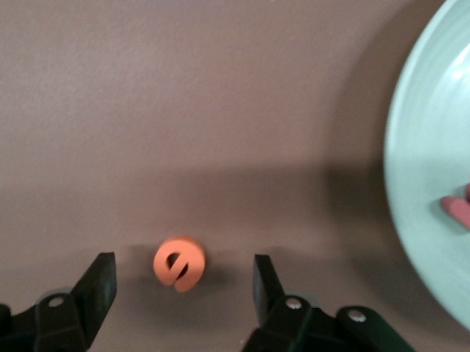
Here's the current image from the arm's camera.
If I want the jaws centered on the green plate at (x=430, y=145) vertically in the wrist view, how far up or down do I go?

Up 62 millimetres

The green plate at (x=430, y=145) is on the left or the right of the end effector?

Right

